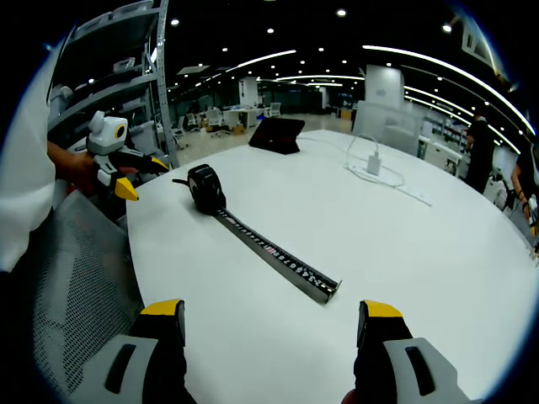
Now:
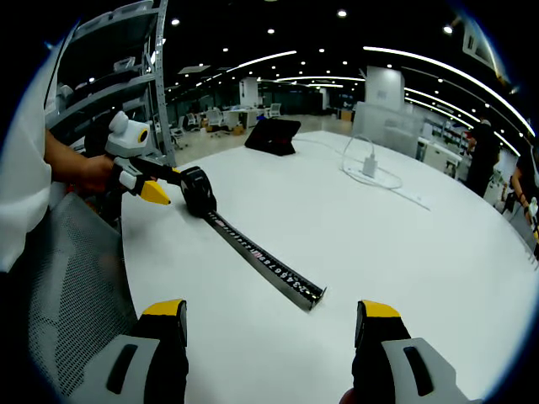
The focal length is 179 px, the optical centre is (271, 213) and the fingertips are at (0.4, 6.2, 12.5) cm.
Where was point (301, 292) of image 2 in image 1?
[316, 286]
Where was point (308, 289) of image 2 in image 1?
[324, 282]
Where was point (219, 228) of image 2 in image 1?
[230, 225]
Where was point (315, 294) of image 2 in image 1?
[331, 287]
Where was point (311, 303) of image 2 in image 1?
[327, 296]
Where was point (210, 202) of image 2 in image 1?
[220, 200]
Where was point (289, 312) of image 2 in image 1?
[302, 306]
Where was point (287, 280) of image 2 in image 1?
[303, 275]
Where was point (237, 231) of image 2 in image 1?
[249, 227]
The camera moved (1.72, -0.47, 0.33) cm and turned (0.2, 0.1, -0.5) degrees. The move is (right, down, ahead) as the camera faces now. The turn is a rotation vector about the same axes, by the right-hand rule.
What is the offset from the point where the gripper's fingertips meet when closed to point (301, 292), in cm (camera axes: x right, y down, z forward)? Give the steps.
In image 1: (316, 286)
Lens distortion: too large to triangulate
Estimated depth ≈ 18.1 cm
Right of the camera ≈ 3.2 cm
Down from the camera ≈ 8.7 cm
From the fingertips = (right, down, depth) − fingertips = (3.2, 8.7, 18.1) − (0.4, 6.2, 12.5) = (2.8, 2.5, 5.6) cm
Between the fingers? no
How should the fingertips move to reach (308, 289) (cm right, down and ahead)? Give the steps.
In image 1: (324, 282)
Lens distortion: too large to triangulate
Estimated depth ≈ 18.4 cm
Right of the camera ≈ 4.1 cm
Down from the camera ≈ 8.4 cm
From the fingertips = (right, down, depth) − fingertips = (4.1, 8.4, 18.4) − (0.4, 6.2, 12.5) = (3.7, 2.2, 5.9) cm
Between the fingers? no
